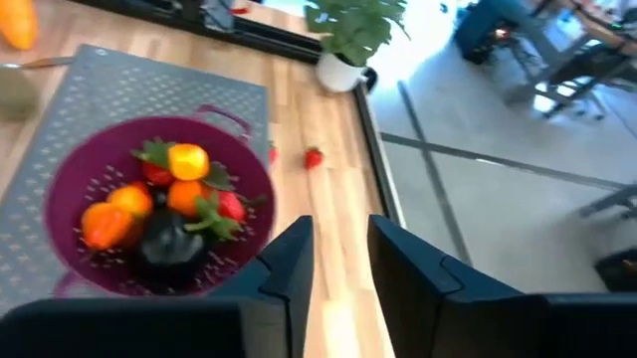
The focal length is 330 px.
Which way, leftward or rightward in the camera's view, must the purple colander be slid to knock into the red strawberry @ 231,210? rightward
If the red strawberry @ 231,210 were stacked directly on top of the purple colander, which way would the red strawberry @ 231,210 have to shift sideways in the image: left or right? left
